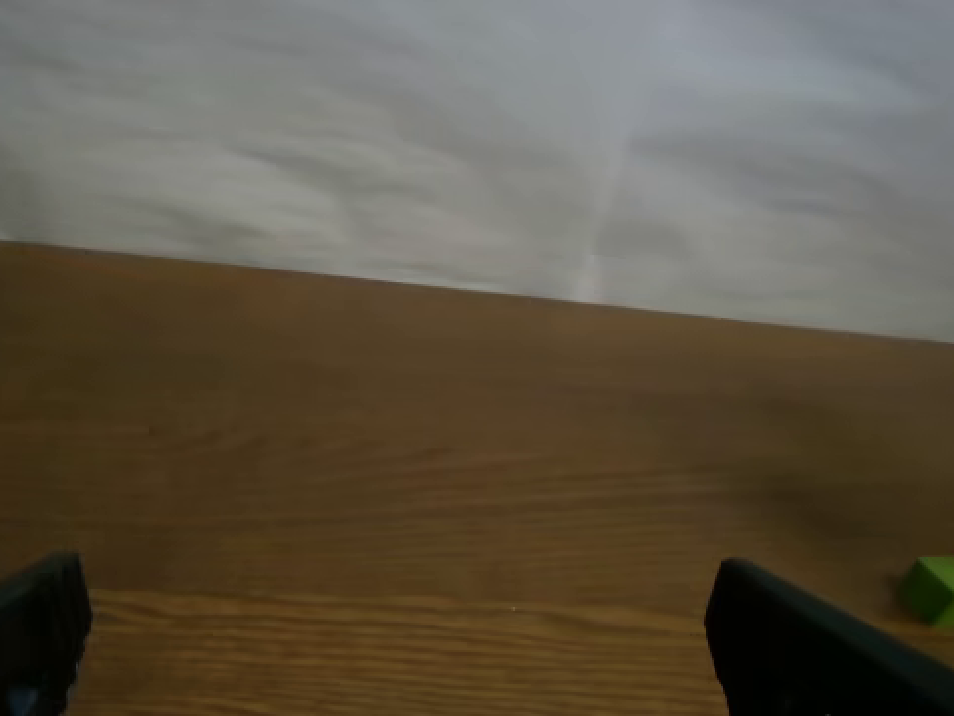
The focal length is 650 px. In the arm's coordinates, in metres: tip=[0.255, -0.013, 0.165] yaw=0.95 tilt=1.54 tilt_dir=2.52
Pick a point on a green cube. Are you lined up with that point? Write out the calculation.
Green cube: pixel (949, 591)
Going straight down, the gripper lands: below the image
Gap right in the image ≈ 0.313 m
Gap up in the image ≈ 0.193 m
Image right, in the arm's axes = (cos(yaw), sin(yaw)) = (cos(0.95), sin(0.95)) = (0.582, 0.813)
Image up, in the arm's axes = (-sin(yaw), cos(yaw)) = (-0.813, 0.582)
Move = gap right * image right + gap up * image up = 0.313 * (0.582, 0.813) + 0.193 * (-0.813, 0.582) = (0.025, 0.367) m
New position = tip + move = (0.255, -0.013) + (0.025, 0.367) = (0.280, 0.354) m
Length of the move = sqrt(0.025^2 + 0.367^2) = 0.368 m
Lined up (within 0.02 m)? 0.368 >= 0.02, so no
